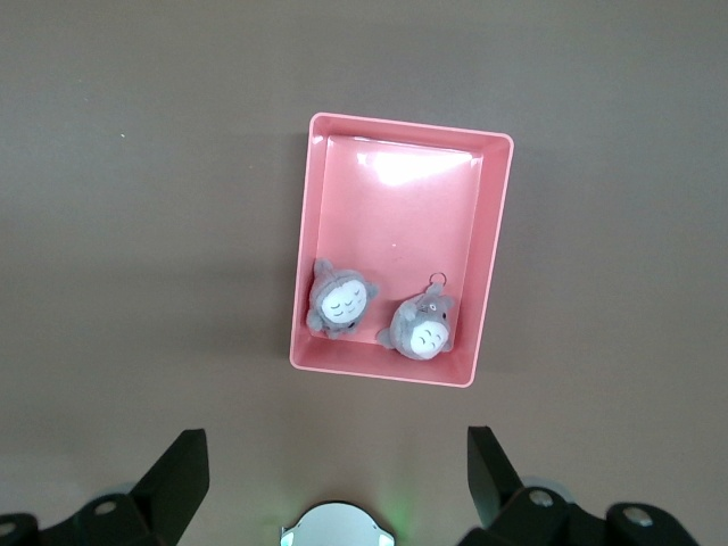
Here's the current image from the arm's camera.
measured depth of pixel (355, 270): 651 mm.
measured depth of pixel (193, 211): 636 mm.
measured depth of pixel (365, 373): 585 mm.
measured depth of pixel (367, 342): 673 mm.
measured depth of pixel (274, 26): 582 mm.
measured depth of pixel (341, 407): 696 mm.
